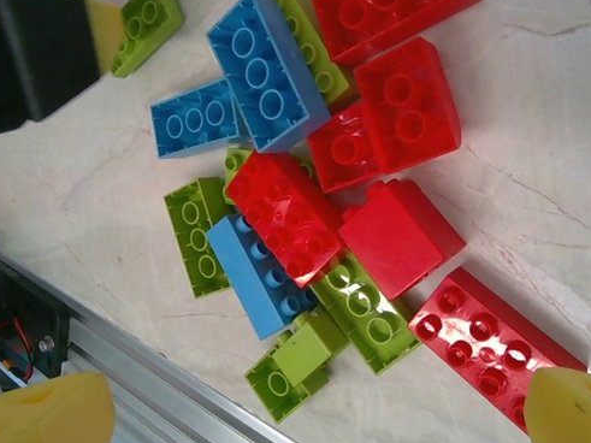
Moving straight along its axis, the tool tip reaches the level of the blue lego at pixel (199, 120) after 19.4 cm.
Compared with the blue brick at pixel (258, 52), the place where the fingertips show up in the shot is lower.
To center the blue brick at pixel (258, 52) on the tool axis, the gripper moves 2.5 cm to the left and 4.5 cm up.
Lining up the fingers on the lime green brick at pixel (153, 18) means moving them 9.5 cm to the left and 5.4 cm up.
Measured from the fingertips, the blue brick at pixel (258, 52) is 15.9 cm away.
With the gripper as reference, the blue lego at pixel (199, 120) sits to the left.
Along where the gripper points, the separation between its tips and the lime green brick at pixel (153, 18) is 23.3 cm.
